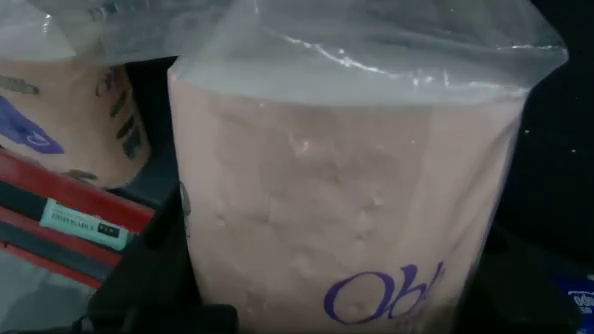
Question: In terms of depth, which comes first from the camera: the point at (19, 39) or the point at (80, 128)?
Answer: It looks like the point at (19, 39) is nearer.

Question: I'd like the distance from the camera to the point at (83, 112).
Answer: 24.2 centimeters or so.

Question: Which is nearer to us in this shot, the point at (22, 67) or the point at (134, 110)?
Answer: Pretty sure it's the point at (22, 67).

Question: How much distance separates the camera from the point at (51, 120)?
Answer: It's roughly 24.1 centimeters from the lens.

